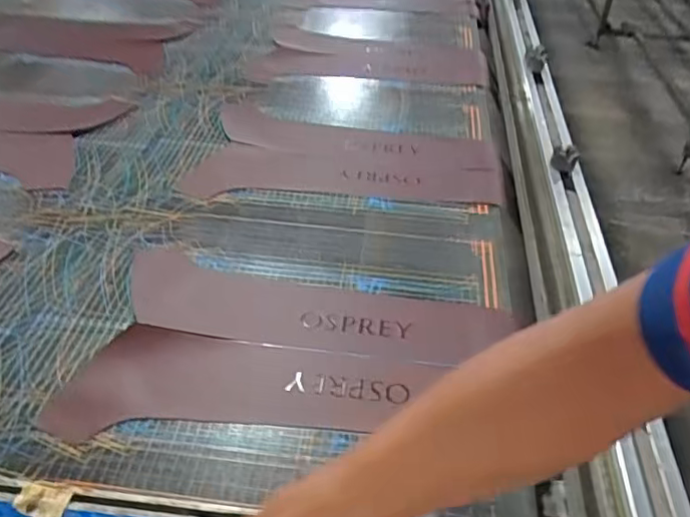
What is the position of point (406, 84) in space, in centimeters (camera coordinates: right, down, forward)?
(12.1, -34.0, 115.5)

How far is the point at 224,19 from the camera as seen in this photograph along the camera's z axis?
1492mm

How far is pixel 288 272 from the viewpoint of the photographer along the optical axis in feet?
2.44

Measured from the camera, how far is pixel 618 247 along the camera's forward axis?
5.917ft

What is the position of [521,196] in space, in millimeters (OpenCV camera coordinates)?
(262, -92, 876)

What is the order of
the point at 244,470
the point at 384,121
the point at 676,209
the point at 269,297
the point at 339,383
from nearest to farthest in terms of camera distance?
the point at 244,470, the point at 339,383, the point at 269,297, the point at 384,121, the point at 676,209

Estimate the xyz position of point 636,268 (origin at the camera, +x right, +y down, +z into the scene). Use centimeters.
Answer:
(89.3, 2.9, 179.7)

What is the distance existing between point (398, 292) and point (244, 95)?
1.924 feet

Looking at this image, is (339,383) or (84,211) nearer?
(339,383)

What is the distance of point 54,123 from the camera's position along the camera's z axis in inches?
38.08

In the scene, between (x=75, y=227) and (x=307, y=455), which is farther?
(x=75, y=227)

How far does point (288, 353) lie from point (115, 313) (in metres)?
0.21

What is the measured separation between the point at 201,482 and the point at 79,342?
227 mm

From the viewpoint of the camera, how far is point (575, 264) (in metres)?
0.73

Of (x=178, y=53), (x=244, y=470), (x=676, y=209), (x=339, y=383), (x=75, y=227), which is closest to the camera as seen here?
(x=244, y=470)

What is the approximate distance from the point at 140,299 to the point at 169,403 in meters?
0.16

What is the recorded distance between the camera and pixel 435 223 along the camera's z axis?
81.7 cm

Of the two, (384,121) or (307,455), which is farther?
(384,121)

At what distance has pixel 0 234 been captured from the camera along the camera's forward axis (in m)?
0.78

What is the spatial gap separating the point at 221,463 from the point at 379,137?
24.77 inches

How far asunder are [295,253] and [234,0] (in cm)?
115.8

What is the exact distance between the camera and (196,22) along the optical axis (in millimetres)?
1482

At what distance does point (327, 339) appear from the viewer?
0.66m
